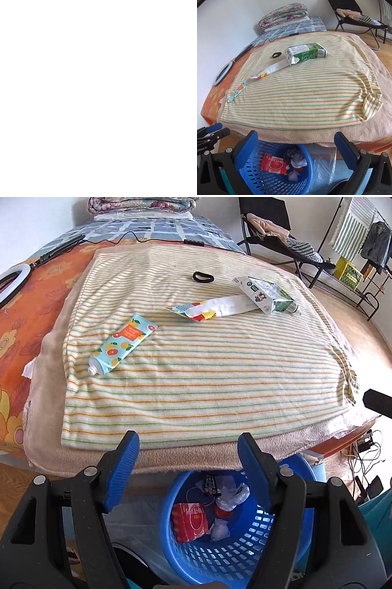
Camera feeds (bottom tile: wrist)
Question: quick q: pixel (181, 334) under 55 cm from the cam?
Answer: Yes

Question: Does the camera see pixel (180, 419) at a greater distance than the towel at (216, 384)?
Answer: No

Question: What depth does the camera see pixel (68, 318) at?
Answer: Somewhere near 20.8 cm.

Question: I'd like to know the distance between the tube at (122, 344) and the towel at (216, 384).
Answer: Straight line: 11.6 cm.

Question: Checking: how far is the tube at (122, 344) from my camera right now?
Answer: Somewhere near 19.4 cm.

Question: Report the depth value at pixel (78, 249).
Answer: About 36.2 cm.

